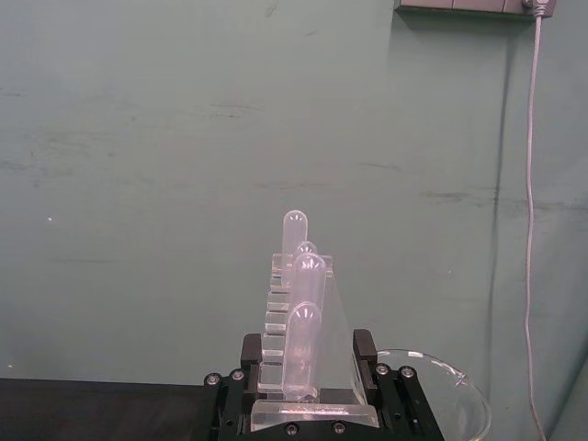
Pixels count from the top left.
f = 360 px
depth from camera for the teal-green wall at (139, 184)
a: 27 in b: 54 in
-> a
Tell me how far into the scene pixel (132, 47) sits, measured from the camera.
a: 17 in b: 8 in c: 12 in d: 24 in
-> d
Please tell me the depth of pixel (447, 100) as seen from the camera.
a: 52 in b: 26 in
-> b
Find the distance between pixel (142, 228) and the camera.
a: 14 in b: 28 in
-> b
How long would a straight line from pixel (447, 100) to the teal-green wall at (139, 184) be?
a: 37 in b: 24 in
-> b
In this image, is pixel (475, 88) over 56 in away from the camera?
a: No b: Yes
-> a
